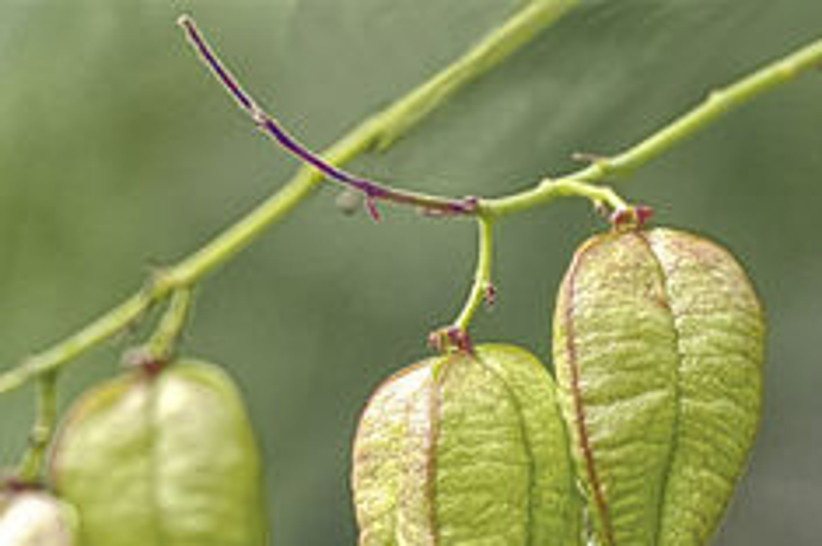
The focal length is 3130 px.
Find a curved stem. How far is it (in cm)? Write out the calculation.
Position in the image: (480, 278)
Edge pixels: (466, 334), (491, 218)
Span in the image = sqrt((491 - 466)^2 + (334 - 218)^2) = 119 px
True span: about 1.2 cm
Depth = focal length * true span / span in the image = 3130 * 1.2 / 119 = 31.6 cm
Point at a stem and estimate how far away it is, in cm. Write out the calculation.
Position in the image: (309, 155)
Edge pixels: (180, 26), (470, 211)
Span in the image = sqrt((470 - 180)^2 + (211 - 26)^2) = 344 px
True span: about 3.4 cm
Depth = focal length * true span / span in the image = 3130 * 3.4 / 344 = 30.9 cm
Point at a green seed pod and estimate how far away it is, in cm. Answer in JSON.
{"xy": [655, 404], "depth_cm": 31.1}
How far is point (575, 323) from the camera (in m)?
0.312
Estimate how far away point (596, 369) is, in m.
0.311
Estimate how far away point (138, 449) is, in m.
0.294
